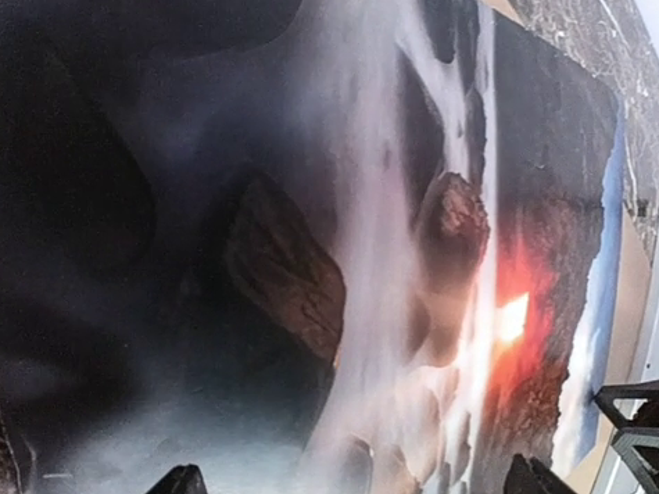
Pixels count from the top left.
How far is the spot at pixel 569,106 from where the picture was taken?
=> 25 cm
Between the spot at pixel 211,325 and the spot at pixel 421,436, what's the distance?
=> 11 cm
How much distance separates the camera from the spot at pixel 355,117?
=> 15 cm
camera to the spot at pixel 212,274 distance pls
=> 12 cm
